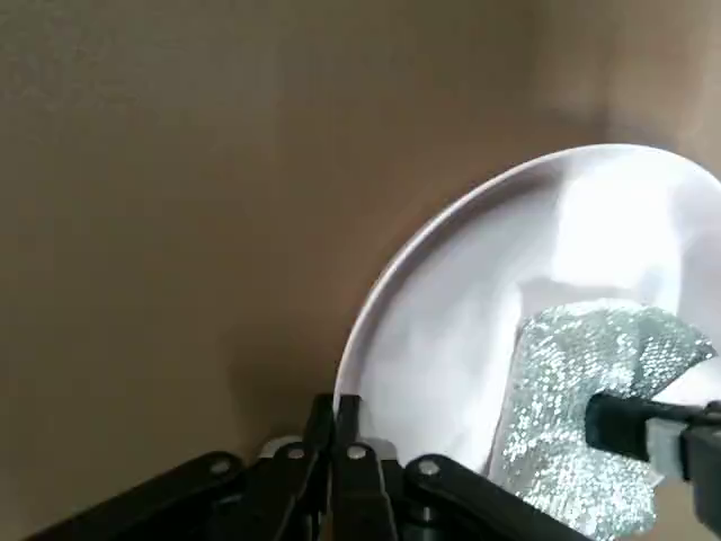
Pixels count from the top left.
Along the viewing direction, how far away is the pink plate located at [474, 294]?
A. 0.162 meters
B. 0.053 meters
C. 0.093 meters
A
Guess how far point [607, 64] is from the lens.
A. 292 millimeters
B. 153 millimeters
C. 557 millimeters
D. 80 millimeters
B
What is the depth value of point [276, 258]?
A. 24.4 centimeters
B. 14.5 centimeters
B
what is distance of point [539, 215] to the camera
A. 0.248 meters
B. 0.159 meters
B
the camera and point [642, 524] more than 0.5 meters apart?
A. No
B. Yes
A
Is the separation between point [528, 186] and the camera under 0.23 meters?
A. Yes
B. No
A
